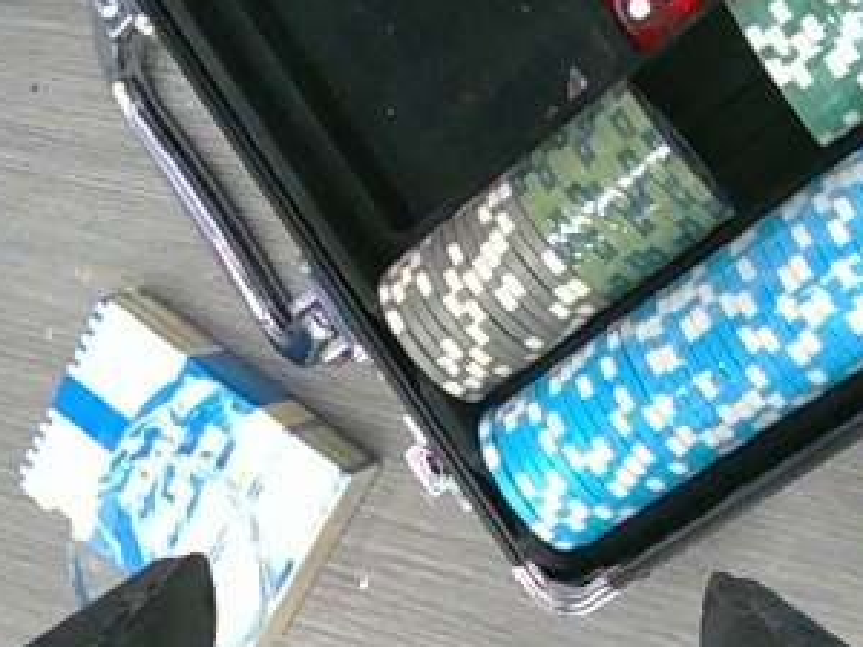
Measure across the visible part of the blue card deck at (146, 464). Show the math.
Real size ≈ 9.3 cm
Edge pixels: (49, 409), (322, 564)
Apparent size = √((322 - 49)² + (564 - 409)²) = 314 px
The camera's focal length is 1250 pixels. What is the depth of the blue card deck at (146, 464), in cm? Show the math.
Depth = focal length · real size / apparent size = 1250 · 9.3 / 314 = 37.0 cm
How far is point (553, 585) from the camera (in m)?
0.302
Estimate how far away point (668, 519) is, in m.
0.296
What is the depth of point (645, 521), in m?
0.297
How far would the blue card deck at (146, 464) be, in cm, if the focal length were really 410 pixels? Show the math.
Depth = focal length · real size / apparent size = 410 · 9.3 / 314 = 12.1 cm
